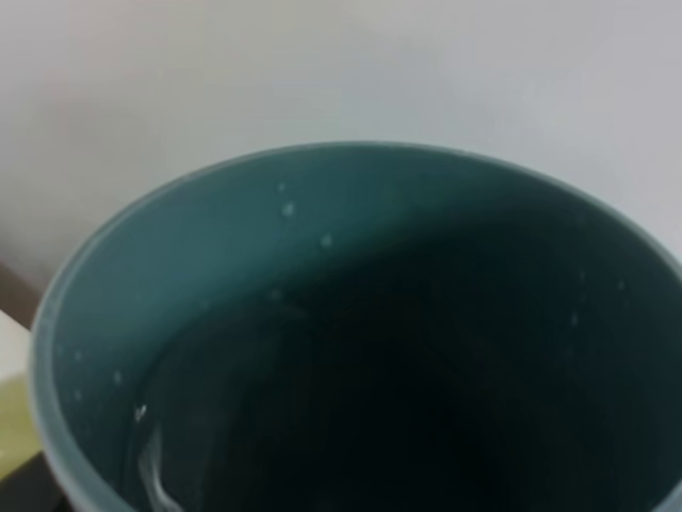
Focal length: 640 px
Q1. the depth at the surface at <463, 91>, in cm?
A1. About 30.5 centimetres.

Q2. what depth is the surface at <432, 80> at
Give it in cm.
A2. About 30.4 centimetres.

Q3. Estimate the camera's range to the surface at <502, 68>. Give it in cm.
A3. About 29.6 centimetres.

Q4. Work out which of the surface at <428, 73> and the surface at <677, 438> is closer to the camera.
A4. The surface at <677, 438>.

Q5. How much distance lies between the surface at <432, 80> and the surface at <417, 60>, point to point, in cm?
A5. About 1.2 centimetres.

